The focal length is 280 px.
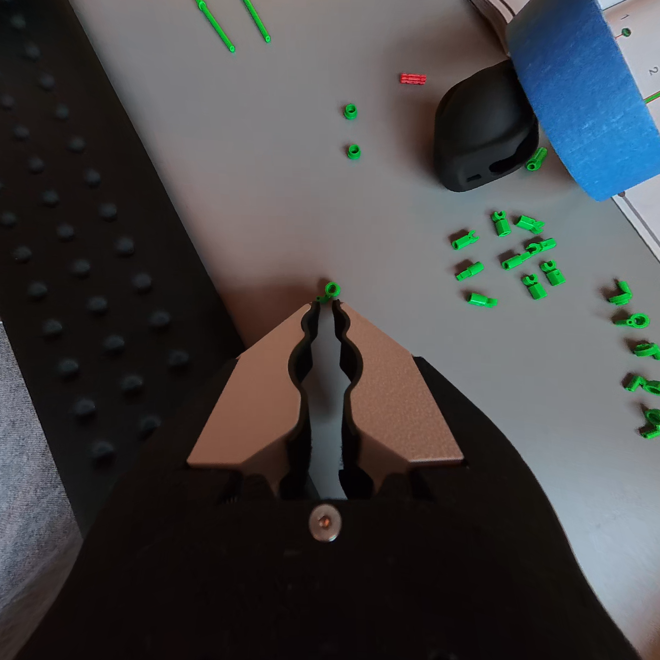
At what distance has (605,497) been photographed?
0.141 meters

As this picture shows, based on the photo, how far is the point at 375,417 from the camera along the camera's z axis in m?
0.075

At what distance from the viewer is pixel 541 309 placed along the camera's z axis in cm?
15.5

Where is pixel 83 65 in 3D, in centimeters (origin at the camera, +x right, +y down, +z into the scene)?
(-14.2, -15.2, 15.9)

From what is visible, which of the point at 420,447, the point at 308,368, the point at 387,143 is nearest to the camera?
the point at 420,447

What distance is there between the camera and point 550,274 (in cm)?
15.4

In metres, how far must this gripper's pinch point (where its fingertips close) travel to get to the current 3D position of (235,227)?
0.073

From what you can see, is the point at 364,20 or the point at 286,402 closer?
the point at 286,402

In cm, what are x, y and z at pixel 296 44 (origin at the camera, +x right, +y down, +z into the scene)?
(-2.2, -18.7, 18.1)

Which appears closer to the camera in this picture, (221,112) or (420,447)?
(420,447)

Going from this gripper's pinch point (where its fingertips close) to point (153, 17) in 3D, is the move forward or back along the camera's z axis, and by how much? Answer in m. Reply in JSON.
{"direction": "forward", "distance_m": 0.030}

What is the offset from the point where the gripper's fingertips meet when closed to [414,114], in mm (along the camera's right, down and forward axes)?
(54, -121, 20)

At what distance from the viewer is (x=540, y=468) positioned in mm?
143

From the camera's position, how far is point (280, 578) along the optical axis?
0.044 metres

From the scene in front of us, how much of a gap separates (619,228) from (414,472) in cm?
20.2

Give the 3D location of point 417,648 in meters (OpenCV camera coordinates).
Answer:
(0.012, 0.043, 0.038)

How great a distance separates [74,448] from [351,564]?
0.145 metres

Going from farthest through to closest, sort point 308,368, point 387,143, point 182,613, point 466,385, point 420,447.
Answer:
point 387,143 → point 466,385 → point 308,368 → point 420,447 → point 182,613

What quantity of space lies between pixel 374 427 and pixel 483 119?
14.6 centimetres

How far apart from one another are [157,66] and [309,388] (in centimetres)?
22.6

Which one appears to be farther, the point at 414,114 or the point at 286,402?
the point at 414,114

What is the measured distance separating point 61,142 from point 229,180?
8.5cm

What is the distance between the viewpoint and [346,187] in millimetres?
167

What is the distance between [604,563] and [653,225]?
0.609 feet

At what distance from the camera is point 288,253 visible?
161 mm

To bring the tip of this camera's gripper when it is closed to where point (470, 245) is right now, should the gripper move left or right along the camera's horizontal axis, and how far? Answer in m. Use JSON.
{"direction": "right", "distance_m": 0.083}

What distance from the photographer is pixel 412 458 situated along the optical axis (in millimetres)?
65
